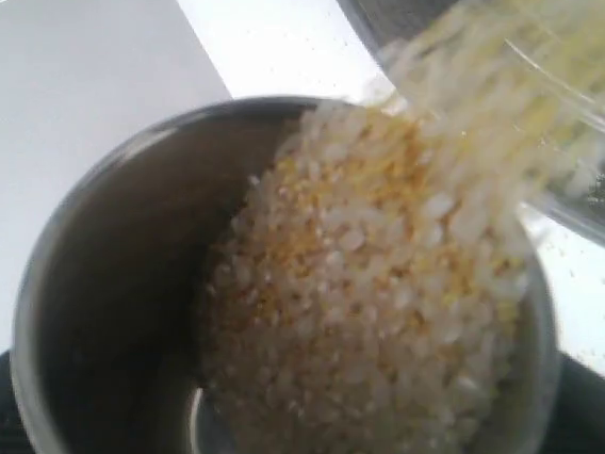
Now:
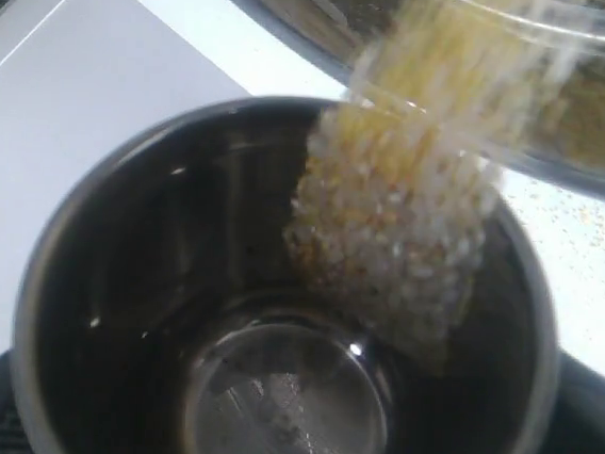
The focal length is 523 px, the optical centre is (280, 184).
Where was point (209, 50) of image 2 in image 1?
[221, 59]
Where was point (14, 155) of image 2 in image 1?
out of view
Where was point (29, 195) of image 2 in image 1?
out of view
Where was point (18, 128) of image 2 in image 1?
out of view
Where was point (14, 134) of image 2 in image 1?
out of view
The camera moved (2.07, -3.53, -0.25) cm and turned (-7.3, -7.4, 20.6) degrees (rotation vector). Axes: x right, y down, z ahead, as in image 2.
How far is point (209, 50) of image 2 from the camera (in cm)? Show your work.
In image 1: (221, 59)
Lens distortion: small
With the camera's turn undone = (221, 59) rotated by (7.3, 7.4, -20.6) degrees = (233, 7)
Disparity in y = 7 - 50 = -43 px
Pixels from centre = 7 - 184 = -177 px
Depth = (focal length * move down - pixels from centre * move ahead) / disparity = (523 * (-3.53) - (-177) * (-0.25)) / (-43) = (-1846.19 - 44.25) / (-43) = -1890.44 / (-43) = 44.0 cm
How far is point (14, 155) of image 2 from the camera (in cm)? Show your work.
In image 1: out of view, so can't triangulate
Depth by eye ≈ 75.8 cm
